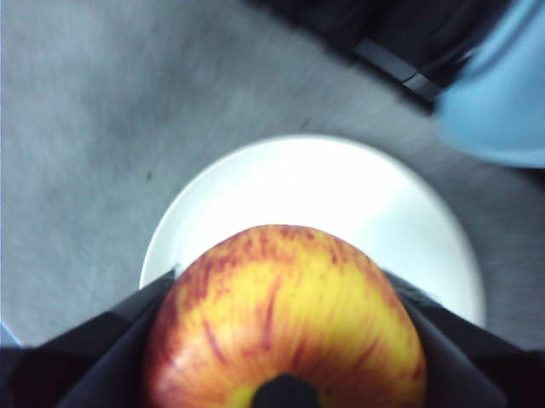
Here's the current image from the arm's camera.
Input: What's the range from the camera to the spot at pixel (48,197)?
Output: 11.5 in from the camera.
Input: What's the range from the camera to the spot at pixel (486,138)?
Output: 7.1 in from the camera.
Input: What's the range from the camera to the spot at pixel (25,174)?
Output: 11.8 in from the camera.
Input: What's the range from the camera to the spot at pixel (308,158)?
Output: 9.8 in from the camera.
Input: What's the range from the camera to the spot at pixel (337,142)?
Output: 9.4 in from the camera.
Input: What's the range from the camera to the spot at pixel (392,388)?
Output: 3.1 in from the camera.
